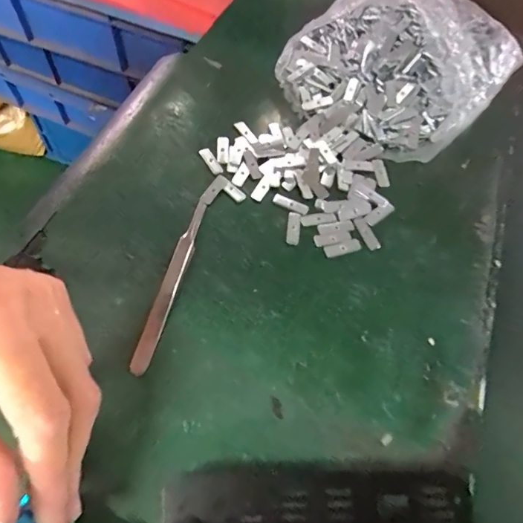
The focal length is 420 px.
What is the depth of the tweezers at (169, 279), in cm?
25.6
